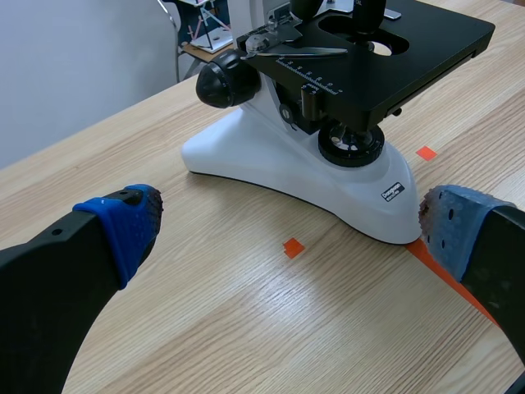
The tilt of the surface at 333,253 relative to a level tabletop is 0°.
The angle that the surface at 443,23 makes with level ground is 3°.
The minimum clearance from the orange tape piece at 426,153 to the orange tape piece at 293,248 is 20 cm.
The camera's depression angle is 51°.
